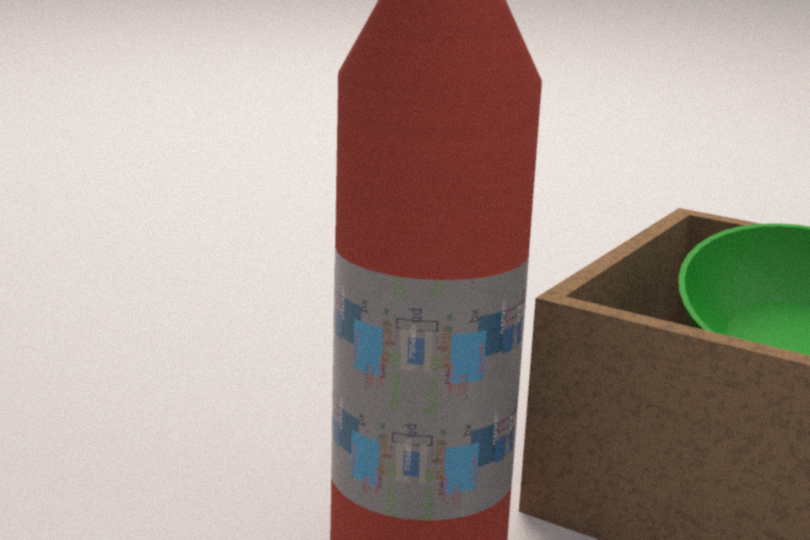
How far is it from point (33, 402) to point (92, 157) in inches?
23.92

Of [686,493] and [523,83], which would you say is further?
[686,493]

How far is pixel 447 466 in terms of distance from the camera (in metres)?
0.517

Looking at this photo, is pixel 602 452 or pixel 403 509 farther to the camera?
pixel 602 452

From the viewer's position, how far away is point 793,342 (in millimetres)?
612

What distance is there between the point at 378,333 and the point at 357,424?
0.159 feet

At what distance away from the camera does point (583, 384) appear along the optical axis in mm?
569

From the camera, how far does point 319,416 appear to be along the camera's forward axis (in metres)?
0.706

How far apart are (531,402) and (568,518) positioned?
64mm

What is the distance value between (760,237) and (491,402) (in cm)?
21.5

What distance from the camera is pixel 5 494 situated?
0.608 m

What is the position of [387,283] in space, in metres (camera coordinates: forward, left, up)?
(0.492, 0.007, -0.006)

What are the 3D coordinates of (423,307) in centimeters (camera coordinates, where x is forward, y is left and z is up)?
(49.1, -0.8, -1.6)

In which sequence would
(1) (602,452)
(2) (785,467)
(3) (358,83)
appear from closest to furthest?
(3) (358,83)
(2) (785,467)
(1) (602,452)

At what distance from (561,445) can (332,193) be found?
24.64 inches

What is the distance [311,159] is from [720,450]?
0.827 meters

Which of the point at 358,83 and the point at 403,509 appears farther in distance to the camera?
the point at 403,509

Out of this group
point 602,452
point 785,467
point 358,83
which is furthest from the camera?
point 602,452

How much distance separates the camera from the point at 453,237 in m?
0.481

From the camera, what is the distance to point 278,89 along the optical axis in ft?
5.497

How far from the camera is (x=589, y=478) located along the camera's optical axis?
581 millimetres

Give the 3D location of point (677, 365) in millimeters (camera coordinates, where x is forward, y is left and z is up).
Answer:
(539, -126, -44)

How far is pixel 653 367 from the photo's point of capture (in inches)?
21.48
